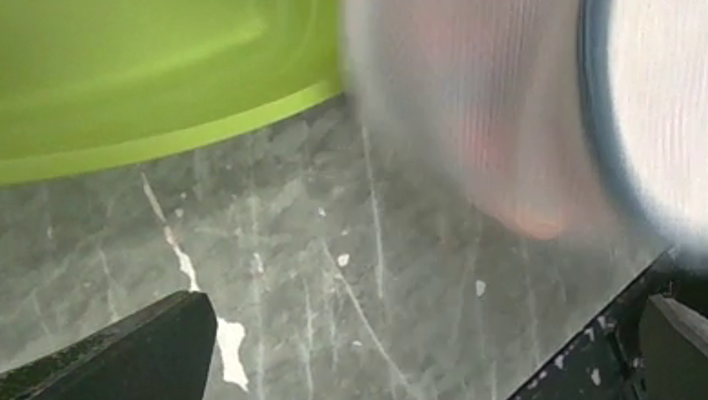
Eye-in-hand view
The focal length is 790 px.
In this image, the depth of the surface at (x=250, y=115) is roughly 32.6 centimeters.
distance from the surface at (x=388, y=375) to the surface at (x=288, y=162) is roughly 13.2 centimeters
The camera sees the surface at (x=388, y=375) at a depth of 44.5 centimeters.
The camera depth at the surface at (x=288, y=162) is 42.9 centimeters.
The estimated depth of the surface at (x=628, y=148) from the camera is 22.6 centimeters.
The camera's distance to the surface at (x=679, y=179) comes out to 24.0 centimeters.
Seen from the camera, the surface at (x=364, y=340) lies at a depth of 43.8 centimeters.
